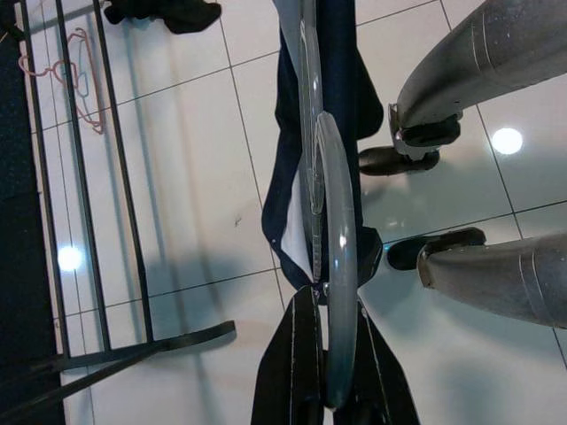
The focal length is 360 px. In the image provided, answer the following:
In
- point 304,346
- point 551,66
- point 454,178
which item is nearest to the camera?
point 304,346

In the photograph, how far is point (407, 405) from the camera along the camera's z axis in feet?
0.240

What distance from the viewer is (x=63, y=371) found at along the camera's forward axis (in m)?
0.908

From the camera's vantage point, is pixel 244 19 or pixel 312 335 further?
pixel 244 19

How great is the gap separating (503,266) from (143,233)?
82.9cm

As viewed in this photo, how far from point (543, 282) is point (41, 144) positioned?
115.6 centimetres

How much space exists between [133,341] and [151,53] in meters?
0.773

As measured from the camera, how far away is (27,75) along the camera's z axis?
3.379ft

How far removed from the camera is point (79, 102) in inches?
39.48

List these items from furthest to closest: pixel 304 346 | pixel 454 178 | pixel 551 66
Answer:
1. pixel 454 178
2. pixel 551 66
3. pixel 304 346

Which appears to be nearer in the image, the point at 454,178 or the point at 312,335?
the point at 312,335

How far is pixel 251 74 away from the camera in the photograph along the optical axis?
94.5cm

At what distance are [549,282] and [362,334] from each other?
285mm

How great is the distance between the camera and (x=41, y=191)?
3.229 feet

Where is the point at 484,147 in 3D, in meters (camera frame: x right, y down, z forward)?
(0.432, -0.144, 0.787)

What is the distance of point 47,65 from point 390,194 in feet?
3.356

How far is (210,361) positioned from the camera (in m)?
0.862

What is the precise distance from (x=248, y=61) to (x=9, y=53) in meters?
0.717

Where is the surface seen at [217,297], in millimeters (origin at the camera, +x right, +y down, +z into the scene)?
(-172, 209, 882)

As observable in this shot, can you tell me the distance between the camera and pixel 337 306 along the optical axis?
6.7cm

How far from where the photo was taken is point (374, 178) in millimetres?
825

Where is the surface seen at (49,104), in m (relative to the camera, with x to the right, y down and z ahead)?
(-0.675, -0.309, 1.010)
